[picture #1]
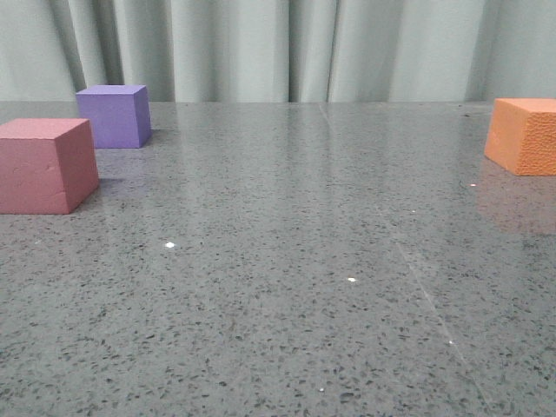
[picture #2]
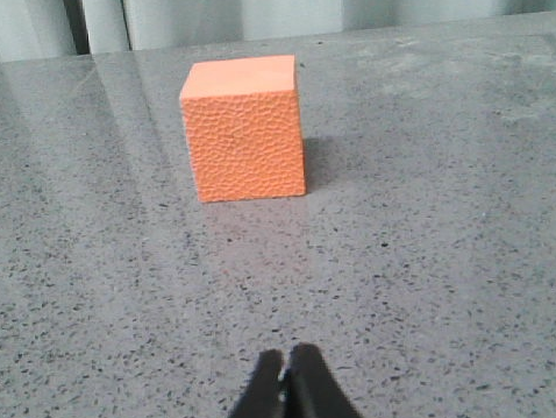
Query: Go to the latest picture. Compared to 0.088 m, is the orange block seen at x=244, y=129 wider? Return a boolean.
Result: false
